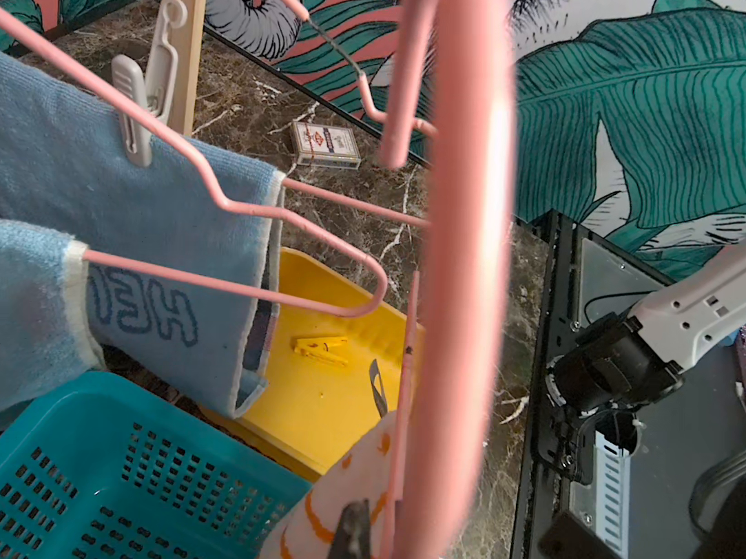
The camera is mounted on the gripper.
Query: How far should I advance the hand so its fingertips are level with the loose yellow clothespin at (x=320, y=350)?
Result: 30cm
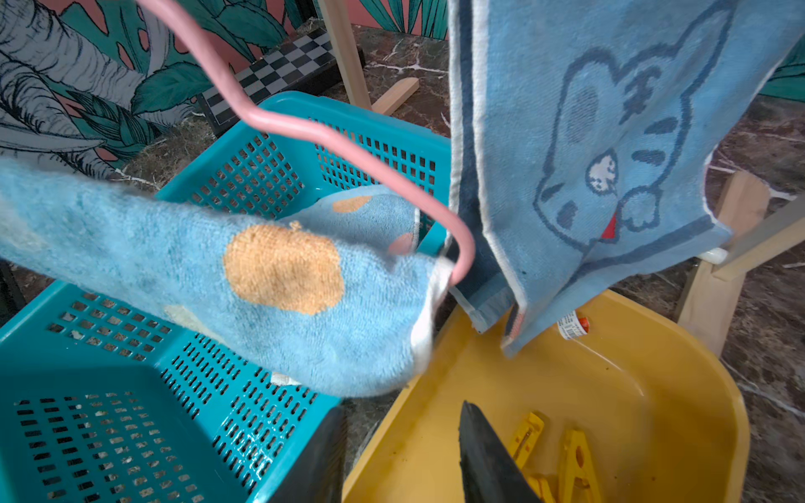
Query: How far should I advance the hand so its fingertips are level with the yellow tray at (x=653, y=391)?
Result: 8cm
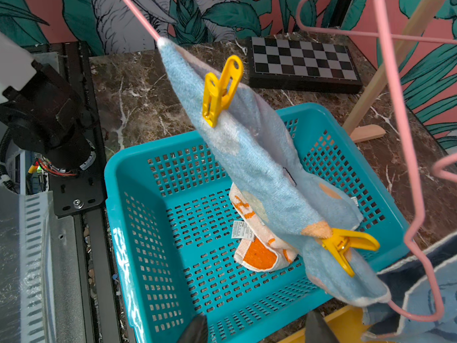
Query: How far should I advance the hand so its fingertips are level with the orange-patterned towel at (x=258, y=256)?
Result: 22cm
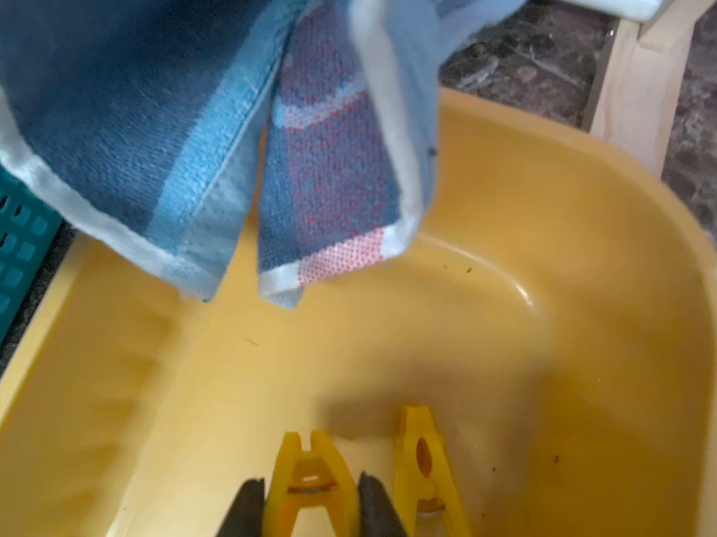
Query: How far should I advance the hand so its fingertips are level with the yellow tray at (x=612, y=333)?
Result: 4cm
